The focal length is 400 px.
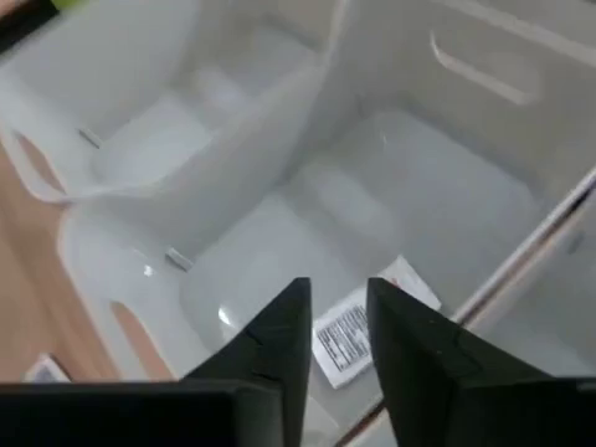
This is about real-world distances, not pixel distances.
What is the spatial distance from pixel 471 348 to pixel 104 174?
0.28 metres

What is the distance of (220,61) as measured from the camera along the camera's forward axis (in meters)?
0.31

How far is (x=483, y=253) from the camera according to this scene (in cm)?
20.1

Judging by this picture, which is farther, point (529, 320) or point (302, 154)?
point (302, 154)

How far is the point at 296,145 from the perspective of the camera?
0.23 m

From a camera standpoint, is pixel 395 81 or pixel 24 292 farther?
pixel 24 292

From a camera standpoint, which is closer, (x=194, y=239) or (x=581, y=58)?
(x=581, y=58)

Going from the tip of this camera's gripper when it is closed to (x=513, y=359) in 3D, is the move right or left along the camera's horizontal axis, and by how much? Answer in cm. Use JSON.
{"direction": "right", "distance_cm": 2.2}

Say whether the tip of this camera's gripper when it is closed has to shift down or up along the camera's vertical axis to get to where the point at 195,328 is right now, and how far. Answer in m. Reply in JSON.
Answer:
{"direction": "down", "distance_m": 0.037}

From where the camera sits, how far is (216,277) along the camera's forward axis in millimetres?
228

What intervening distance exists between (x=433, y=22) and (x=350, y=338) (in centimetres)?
15.4

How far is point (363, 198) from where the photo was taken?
0.753 ft

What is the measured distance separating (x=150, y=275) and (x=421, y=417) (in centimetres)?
16.0

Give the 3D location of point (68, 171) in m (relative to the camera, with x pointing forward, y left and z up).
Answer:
(0.255, 0.145, 0.033)

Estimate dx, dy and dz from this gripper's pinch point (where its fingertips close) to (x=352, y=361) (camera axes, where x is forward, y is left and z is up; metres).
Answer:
(0.080, -0.014, -0.046)

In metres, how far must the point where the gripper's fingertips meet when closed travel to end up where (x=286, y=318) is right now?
0.03

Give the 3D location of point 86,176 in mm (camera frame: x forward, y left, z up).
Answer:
(281, 148, 32)

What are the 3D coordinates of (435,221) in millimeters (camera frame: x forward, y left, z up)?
(216, -74, 1)

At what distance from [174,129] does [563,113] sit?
23.8 cm

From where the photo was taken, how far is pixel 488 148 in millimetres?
215

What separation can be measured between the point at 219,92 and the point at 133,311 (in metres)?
0.19

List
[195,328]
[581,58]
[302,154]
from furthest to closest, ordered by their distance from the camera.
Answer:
1. [302,154]
2. [195,328]
3. [581,58]

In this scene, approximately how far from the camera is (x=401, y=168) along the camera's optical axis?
0.23 metres

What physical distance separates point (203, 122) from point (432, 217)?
0.568ft

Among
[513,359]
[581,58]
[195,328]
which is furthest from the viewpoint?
[195,328]

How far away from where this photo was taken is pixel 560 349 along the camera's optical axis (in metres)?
0.17

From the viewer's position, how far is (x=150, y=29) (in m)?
0.28
